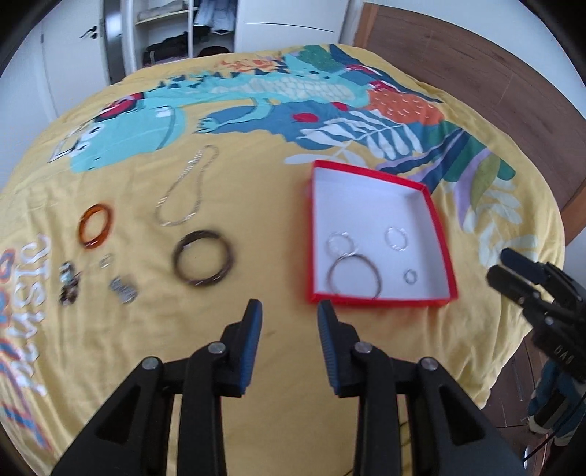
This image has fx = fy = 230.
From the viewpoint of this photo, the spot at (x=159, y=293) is 22.5 cm away.
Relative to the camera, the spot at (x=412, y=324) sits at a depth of 24.1 cm.
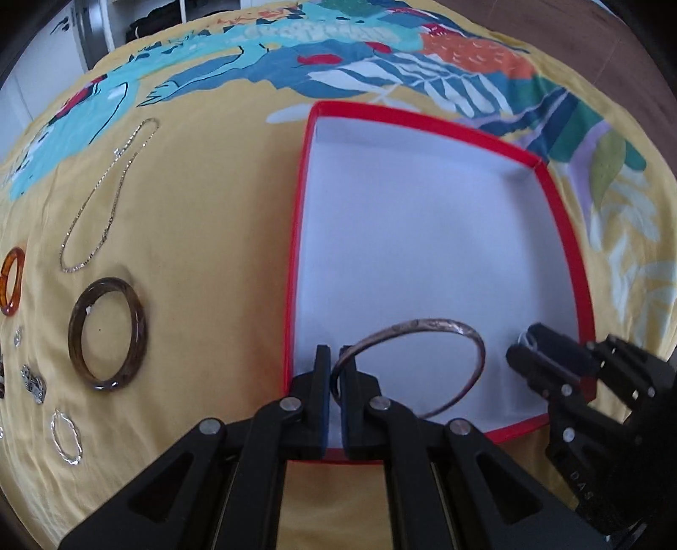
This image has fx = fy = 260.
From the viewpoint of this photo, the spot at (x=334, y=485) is 10.1 cm away.
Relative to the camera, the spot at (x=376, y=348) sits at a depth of 13.3 cm.
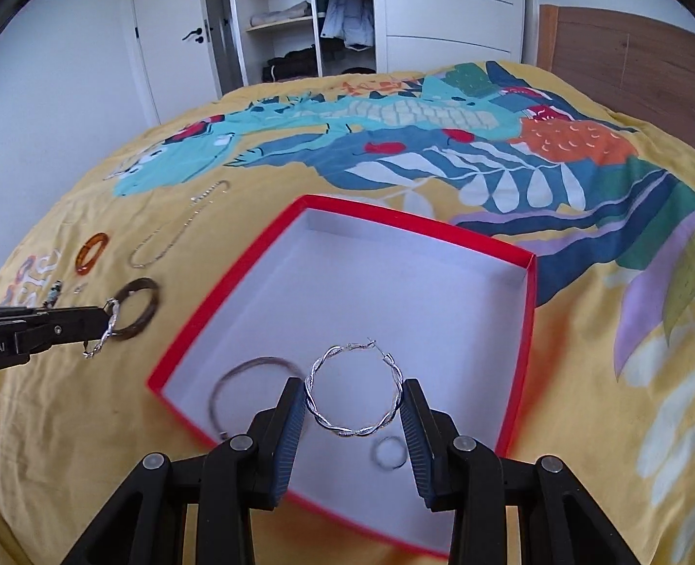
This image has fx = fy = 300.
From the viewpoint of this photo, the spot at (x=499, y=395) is 16.1 cm away.
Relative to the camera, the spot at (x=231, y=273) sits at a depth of 21.3 cm.
